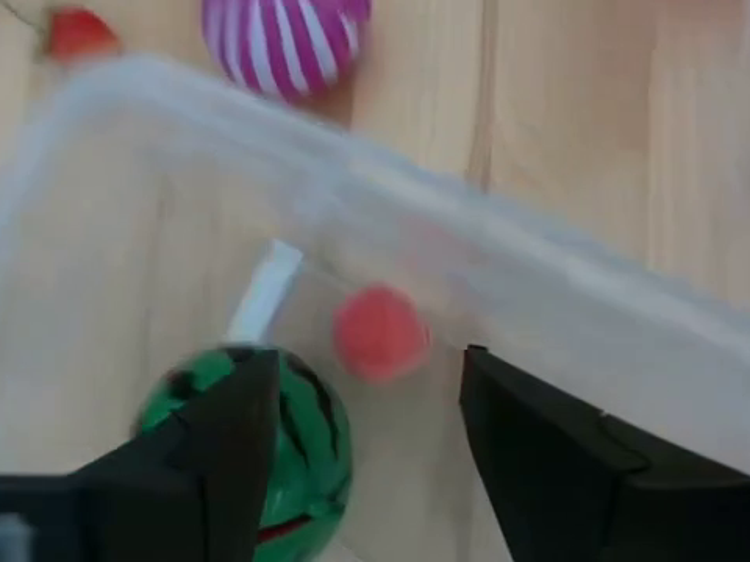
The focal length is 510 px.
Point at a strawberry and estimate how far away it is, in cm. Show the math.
Location: (83, 39)
Endpoints: (46, 35), (114, 35)
Apparent span = 114 − 46 = 68 px
True span ≈ 2.4 cm
Distance = focal length × true span / apparent span = 510 × 2.4 / 68 = 18.0 cm
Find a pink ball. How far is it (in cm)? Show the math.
Location: (283, 44)
Endpoints: (210, 49), (360, 49)
Apparent span = 360 − 210 = 150 px
True span ≈ 4.7 cm
Distance = focal length × true span / apparent span = 510 × 4.7 / 150 = 16.0 cm
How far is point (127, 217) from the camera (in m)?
0.189
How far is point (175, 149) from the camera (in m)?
0.187
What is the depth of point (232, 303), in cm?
17.6
